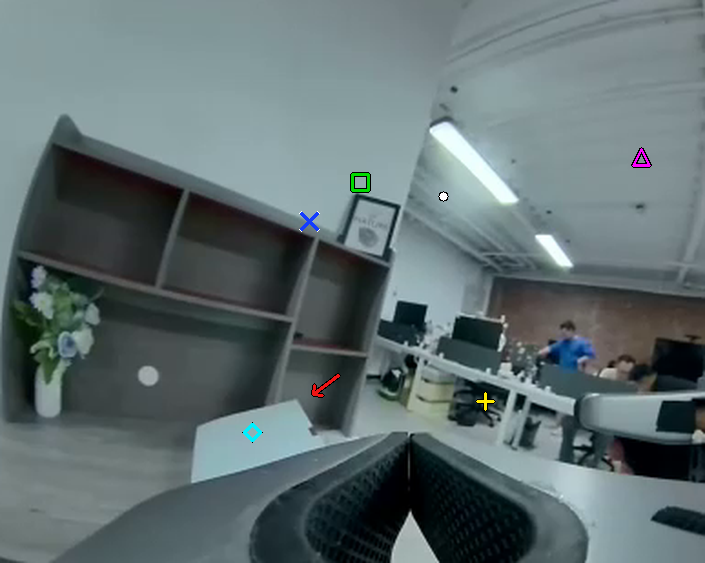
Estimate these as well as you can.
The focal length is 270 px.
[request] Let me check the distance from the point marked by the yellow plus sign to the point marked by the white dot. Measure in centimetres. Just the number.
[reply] 293.2
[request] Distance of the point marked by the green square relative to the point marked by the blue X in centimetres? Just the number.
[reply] 23.2
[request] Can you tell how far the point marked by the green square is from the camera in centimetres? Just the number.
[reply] 91.1
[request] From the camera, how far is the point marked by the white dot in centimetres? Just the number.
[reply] 343.2
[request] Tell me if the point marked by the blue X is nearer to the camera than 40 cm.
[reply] no
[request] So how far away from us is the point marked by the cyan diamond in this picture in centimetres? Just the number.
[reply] 51.7
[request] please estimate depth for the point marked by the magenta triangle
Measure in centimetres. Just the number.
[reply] 147.6
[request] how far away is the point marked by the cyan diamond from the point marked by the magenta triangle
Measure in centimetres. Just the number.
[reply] 313.9
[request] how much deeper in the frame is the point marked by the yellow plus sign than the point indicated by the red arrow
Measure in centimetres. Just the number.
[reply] 250.0
